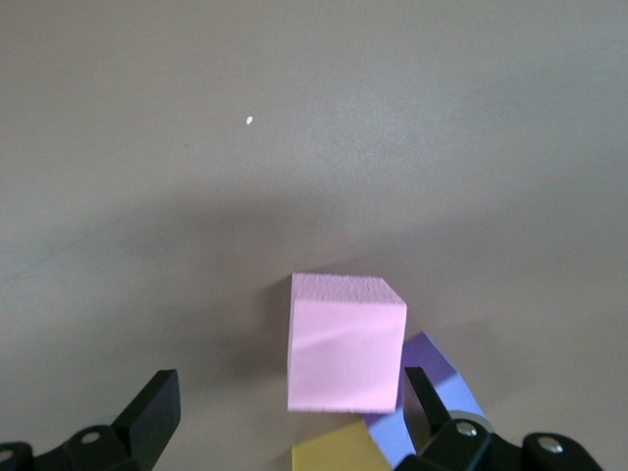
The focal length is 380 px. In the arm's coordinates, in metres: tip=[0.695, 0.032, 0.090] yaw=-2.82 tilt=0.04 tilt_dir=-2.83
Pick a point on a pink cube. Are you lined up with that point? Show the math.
Pink cube: pixel (345, 341)
Where the gripper would land: (292, 342)
Offset right in the image ≈ 0.028 m
Offset up in the image ≈ -0.001 m
Image right, in the arm's axes = (cos(yaw), sin(yaw)) = (cos(-2.82), sin(-2.82)) = (-0.949, -0.316)
Image up, in the arm's axes = (-sin(yaw), cos(yaw)) = (0.316, -0.949)
Move = offset right · image right + offset up · image up = 0.028 · (-0.949, -0.316) + (-0.001) · (0.316, -0.949) = (-0.027, -0.008) m
Target = tip + move = (0.695, 0.032) + (-0.027, -0.008) = (0.668, 0.024) m
Length of the move = √((-0.027)² + (-0.008)²) = 0.028 m
Lined up (within 0.02 m)? 0.028 ≥ 0.02, so no
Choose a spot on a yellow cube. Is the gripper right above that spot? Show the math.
Yellow cube: pixel (334, 456)
Where the gripper would land: (292, 342)
Offset right in the image ≈ 0.025 m
Offset up in the image ≈ -0.094 m
Image right, in the arm's axes = (cos(yaw), sin(yaw)) = (cos(-2.82), sin(-2.82)) = (-0.949, -0.316)
Image up, in the arm's axes = (-sin(yaw), cos(yaw)) = (0.316, -0.949)
Move = offset right · image right + offset up · image up = 0.025 · (-0.949, -0.316) + (-0.094) · (0.316, -0.949) = (-0.053, 0.081) m
Target = tip + move = (0.695, 0.032) + (-0.053, 0.081) = (0.642, 0.113) m
Length of the move = √((-0.053)² + 0.081²) = 0.097 m
Lined up (within 0.02 m)? 0.097 ≥ 0.02, so no
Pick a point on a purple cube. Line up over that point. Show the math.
Purple cube: pixel (456, 392)
Where the gripper would land: (292, 342)
Offset right in the image ≈ 0.091 m
Offset up in the image ≈ -0.034 m
Image right, in the arm's axes = (cos(yaw), sin(yaw)) = (cos(-2.82), sin(-2.82)) = (-0.949, -0.316)
Image up, in the arm's axes = (-sin(yaw), cos(yaw)) = (0.316, -0.949)
Move = offset right · image right + offset up · image up = 0.091 · (-0.949, -0.316) + (-0.034) · (0.316, -0.949) = (-0.097, 0.004) m
Target = tip + move = (0.695, 0.032) + (-0.097, 0.004) = (0.598, 0.036) m
Length of the move = √((-0.097)² + 0.004²) = 0.097 m
Lined up already (within 0.02 m)? 0.097 ≥ 0.02, so no
